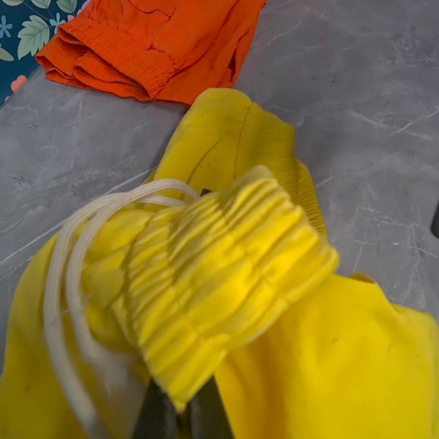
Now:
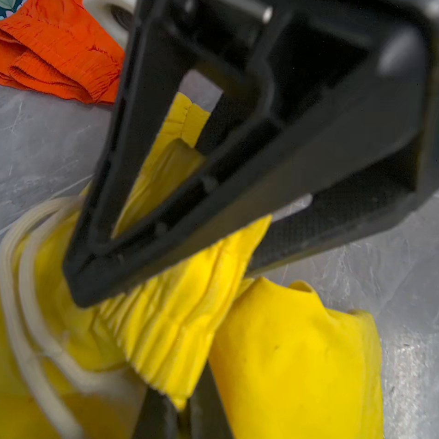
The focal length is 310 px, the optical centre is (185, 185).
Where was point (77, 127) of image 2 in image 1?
[134, 124]
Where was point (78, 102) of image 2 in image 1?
[135, 100]
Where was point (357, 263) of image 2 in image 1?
[433, 274]
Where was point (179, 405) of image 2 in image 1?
moved
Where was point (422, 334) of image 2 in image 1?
out of view
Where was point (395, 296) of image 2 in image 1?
out of view
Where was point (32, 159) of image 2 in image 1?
[92, 154]
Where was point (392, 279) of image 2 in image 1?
out of view
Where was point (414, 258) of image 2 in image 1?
out of view
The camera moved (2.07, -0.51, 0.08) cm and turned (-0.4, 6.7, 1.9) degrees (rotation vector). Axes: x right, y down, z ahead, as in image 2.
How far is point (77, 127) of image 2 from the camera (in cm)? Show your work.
Match in image 1: (134, 124)
Lens distortion: small
With the camera's turn undone = (134, 124) rotated by (0.4, -6.7, -1.9) degrees = (94, 122)
Disparity in x = 94 − 77 = 17 px
Pixels from centre = 94 − 185 = -91 px
Depth = (focal length × move right − pixels from centre × move ahead) ÷ disparity = (310 × 2.07 − (-91) × 0.08) ÷ 17 = (641.7 − (-7.28)) ÷ 17 = 648.98 ÷ 17 = 38.2 cm
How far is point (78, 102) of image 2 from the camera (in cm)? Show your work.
Match in image 1: (135, 100)
Lens distortion: small, but non-square pixels can throw off triangulation
Depth by eye ≈ 40.5 cm
